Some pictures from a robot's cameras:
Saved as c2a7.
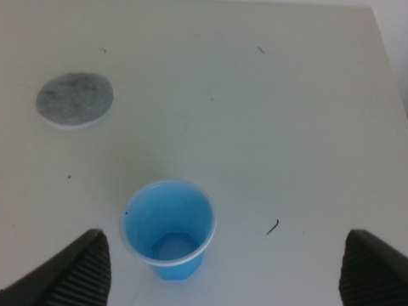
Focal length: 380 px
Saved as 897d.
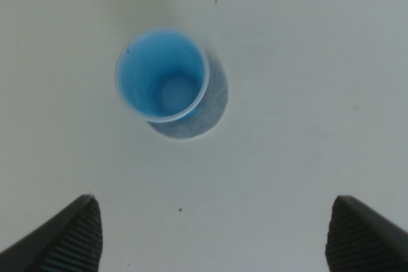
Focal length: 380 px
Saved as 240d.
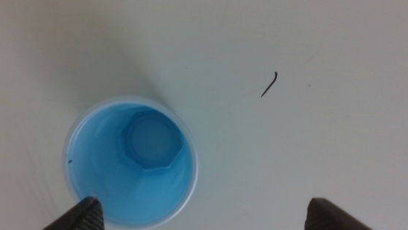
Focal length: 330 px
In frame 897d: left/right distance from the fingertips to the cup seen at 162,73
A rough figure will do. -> Left: 4 cm.
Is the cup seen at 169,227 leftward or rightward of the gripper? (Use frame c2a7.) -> Left.
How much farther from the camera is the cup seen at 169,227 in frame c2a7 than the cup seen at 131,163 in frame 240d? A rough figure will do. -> 10 cm.
